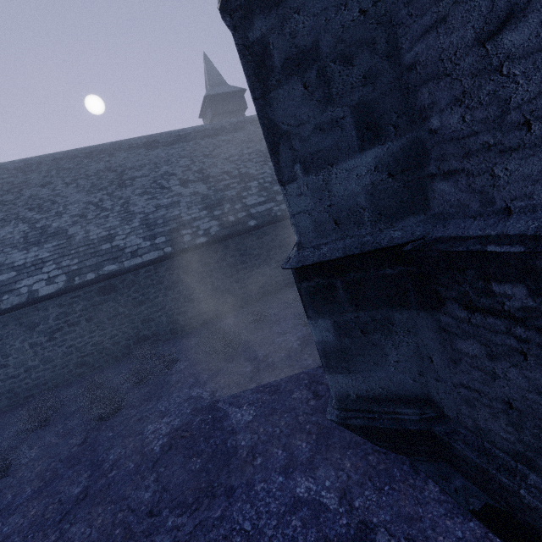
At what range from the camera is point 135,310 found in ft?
30.1

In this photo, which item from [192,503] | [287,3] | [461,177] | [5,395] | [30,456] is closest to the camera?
[461,177]

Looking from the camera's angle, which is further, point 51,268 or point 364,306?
point 51,268

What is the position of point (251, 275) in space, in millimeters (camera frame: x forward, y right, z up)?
(10523, -773, -181)

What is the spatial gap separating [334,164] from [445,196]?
1000mm

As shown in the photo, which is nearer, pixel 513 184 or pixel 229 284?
pixel 513 184

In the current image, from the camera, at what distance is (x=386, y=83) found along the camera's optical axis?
227cm

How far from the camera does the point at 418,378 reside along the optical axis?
290cm

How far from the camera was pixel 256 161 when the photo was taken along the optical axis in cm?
1338

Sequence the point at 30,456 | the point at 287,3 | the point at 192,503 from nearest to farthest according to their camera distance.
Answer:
the point at 287,3 < the point at 192,503 < the point at 30,456

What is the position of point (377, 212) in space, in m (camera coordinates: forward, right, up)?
(2.62, 1.03, 0.56)

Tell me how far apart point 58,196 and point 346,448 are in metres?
13.5

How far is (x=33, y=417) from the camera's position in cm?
632

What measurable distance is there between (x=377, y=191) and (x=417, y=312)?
4.05 feet

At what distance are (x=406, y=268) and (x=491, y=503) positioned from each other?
2.23m

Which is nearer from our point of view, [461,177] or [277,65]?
[461,177]

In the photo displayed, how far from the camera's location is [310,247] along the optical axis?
2.96m

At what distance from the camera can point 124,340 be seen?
9.15 m

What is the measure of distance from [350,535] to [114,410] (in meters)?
5.40

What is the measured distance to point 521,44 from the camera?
1.54 m

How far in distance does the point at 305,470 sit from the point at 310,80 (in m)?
4.29

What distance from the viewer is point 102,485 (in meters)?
4.11

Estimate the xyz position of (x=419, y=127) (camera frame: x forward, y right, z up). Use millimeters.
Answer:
(2230, 1223, 1181)
